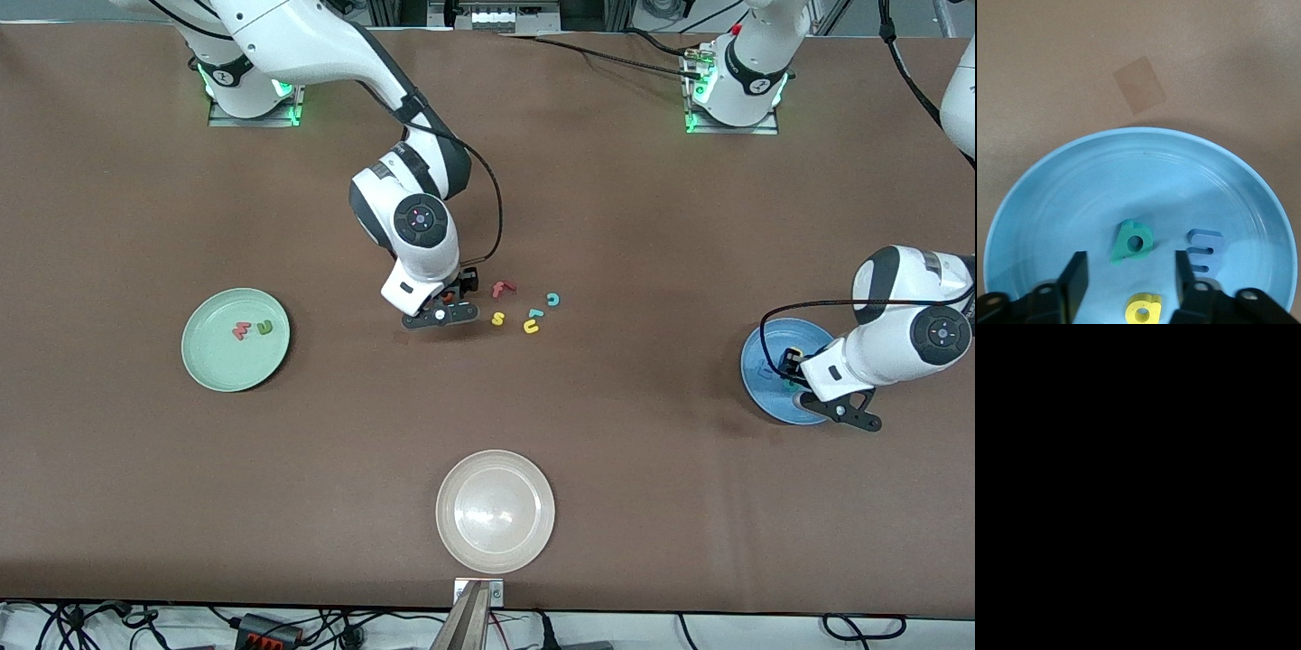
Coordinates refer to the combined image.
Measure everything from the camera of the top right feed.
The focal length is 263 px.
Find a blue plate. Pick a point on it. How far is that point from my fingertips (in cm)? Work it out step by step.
Where the fingertips would meet: pixel (1131, 263), depth ≈ 16.4 cm
Blue plate: pixel (1065, 182), depth ≈ 16.8 cm
Forward = object depth - fingertip depth = 16.8 - 16.4 = 0.4 cm
Right of the fingertips ≈ -4.3 cm
Down from the fingertips ≈ -5.1 cm
Straight-line distance = √(forward² + right² + down²) = √(0.4² + (-4.3)² + (-5.1)²) = 6.7 cm
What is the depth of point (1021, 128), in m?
0.169
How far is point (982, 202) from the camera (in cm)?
17.8
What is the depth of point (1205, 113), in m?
0.168
